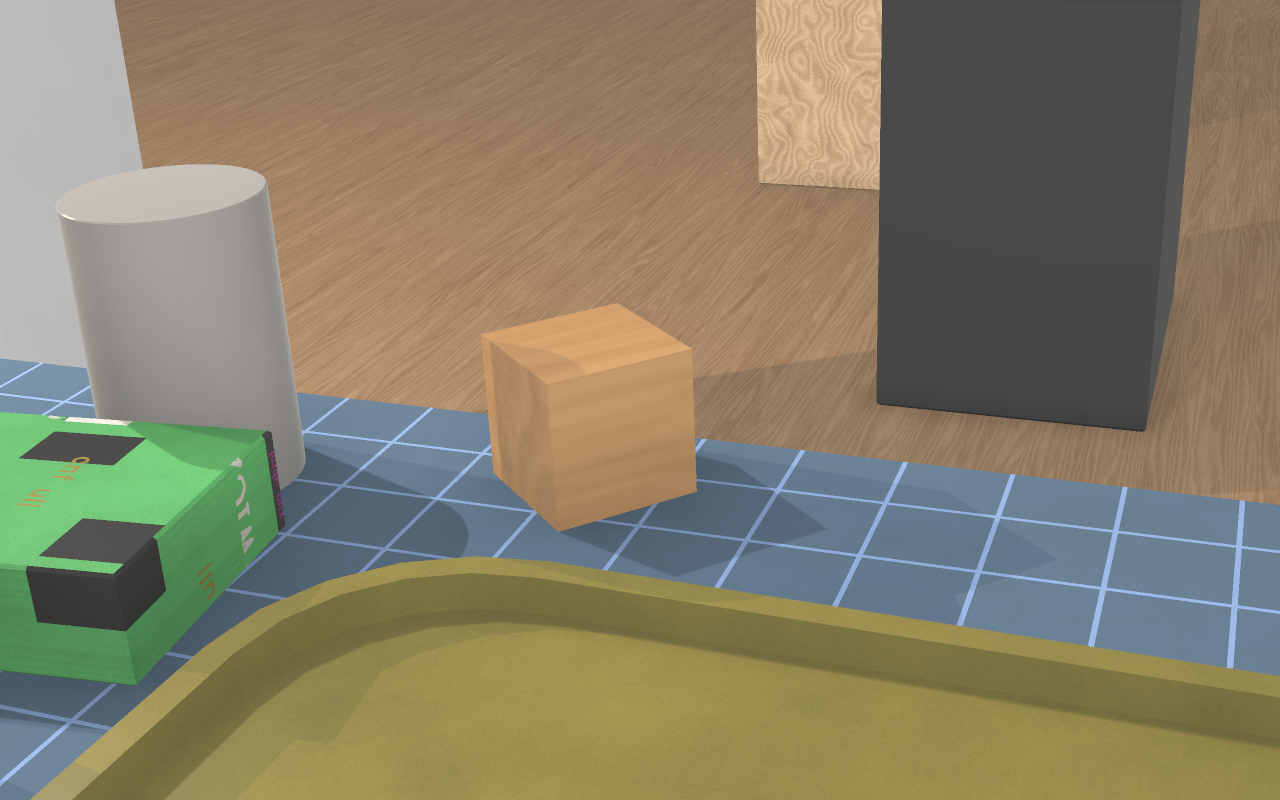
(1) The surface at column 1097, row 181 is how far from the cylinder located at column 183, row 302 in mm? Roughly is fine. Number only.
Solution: 1517
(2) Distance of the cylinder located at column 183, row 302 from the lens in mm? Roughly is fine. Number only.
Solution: 397
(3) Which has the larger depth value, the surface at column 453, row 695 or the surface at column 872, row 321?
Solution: surface at column 872, row 321
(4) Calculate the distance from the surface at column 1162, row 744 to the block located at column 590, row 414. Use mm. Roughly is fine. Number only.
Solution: 153
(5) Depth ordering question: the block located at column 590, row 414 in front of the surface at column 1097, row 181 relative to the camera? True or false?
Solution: True.
